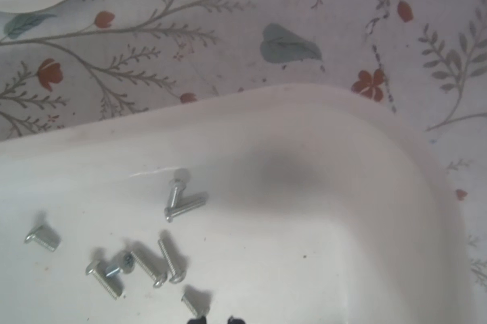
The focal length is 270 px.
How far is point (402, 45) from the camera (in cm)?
13.6
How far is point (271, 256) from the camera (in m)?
0.147
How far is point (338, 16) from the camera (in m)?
0.137
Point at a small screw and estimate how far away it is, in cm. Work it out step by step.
Pixel: (42, 235)
Edges: (30, 232), (60, 241)
Size in pixels = sqrt((60 - 30)^2 + (241 - 232)^2) = 31 px
Actual size: about 1.8 cm
Distance = focal length * actual size / size in pixels = 270 * 1.8 / 31 = 15.7 cm
